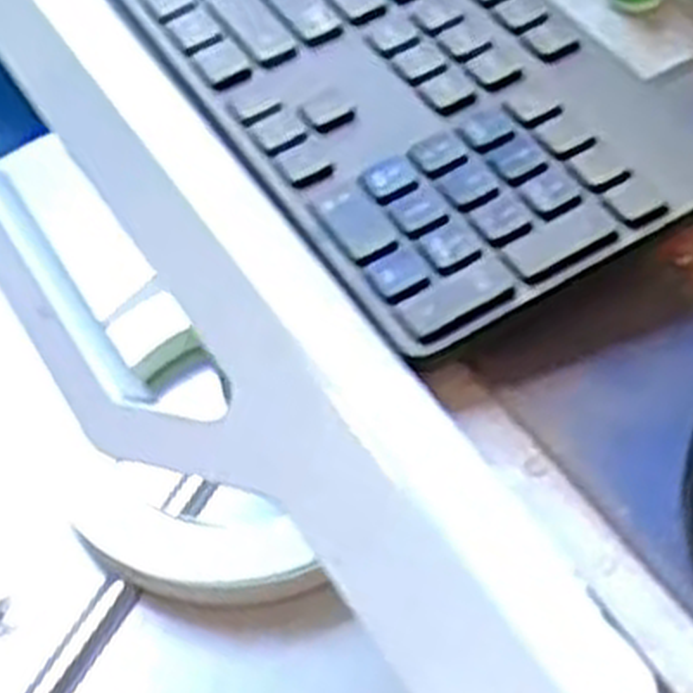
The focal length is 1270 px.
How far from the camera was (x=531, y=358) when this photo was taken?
0.385 metres

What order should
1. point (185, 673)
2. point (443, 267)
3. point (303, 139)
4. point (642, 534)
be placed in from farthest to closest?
point (185, 673) > point (303, 139) > point (443, 267) > point (642, 534)

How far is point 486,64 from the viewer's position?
444 mm

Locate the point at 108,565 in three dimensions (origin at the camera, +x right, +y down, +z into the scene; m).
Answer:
(-0.139, 0.129, 0.754)

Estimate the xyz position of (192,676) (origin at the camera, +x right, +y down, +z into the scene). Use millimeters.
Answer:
(-85, 183, 708)

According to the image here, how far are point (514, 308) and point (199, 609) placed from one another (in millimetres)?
412

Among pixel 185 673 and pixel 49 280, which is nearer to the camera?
pixel 49 280

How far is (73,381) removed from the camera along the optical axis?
45.3 centimetres

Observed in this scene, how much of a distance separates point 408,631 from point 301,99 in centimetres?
19.7

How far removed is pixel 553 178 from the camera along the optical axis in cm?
40.6

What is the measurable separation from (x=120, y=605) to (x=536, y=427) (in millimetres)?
433

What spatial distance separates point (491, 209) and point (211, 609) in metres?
0.403

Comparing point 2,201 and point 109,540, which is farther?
point 109,540

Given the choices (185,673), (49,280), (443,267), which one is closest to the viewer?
(443,267)

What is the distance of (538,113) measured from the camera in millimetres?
427

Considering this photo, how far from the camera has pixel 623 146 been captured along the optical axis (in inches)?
16.12

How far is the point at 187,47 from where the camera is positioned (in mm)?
472

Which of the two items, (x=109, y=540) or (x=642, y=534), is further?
(x=109, y=540)

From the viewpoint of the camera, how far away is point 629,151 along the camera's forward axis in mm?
407

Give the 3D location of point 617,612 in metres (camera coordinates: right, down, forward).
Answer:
(0.071, 0.069, 0.325)

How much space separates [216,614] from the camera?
28.78 inches

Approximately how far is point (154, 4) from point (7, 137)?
3.52 inches

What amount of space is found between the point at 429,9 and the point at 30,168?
17.8 cm
